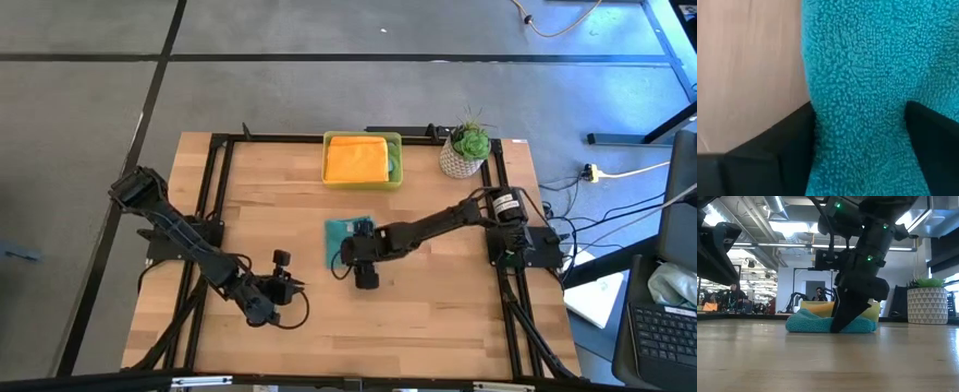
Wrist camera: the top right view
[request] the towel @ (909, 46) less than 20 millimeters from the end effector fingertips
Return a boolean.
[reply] false
